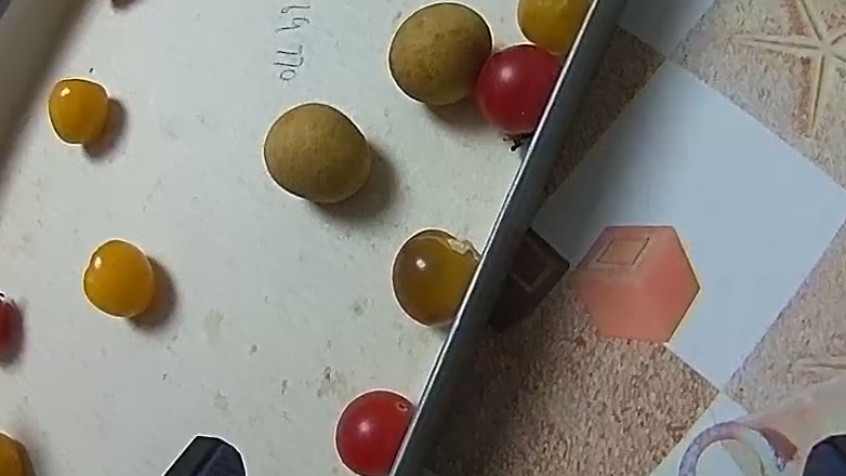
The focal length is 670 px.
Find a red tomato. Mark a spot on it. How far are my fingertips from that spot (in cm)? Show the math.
Where the fingertips would meet: at (527, 437), depth ≈ 12.9 cm
Red tomato: at (516, 83), depth ≈ 15.8 cm
Forward = object depth − fingertip depth = 15.8 − 12.9 = 2.9 cm
Right of the fingertips ≈ -0.2 cm
Down from the fingertips ≈ -7.8 cm
Straight-line distance = √(forward² + right² + down²) = √(2.9² + (-0.2)² + (-7.8)²) = 8.3 cm
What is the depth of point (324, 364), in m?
0.169
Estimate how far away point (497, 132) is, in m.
0.176
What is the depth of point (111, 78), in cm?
19.5
